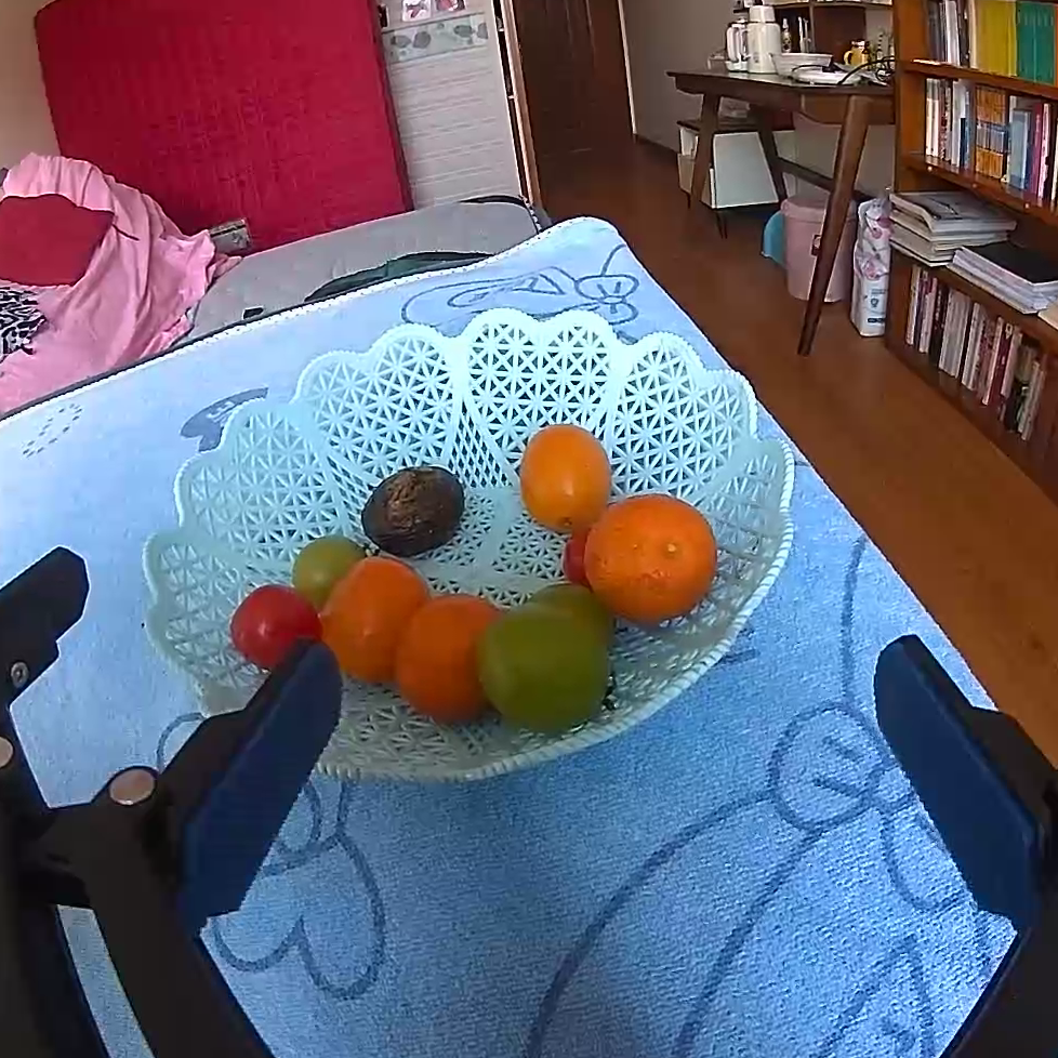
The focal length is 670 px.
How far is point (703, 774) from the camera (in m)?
0.171
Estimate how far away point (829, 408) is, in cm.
158.6
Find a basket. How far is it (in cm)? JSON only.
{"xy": [293, 475], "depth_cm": 25.5}
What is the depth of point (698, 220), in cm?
287.6
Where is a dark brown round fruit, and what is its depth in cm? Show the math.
Pixel: (413, 514)
Edges: (362, 511), (463, 511)
Apparent size = 463 - 362 = 101 px
Physical size ≈ 3.9 cm
Depth = focal length * physical size / apparent size = 670 * 3.9 / 101 = 25.9 cm
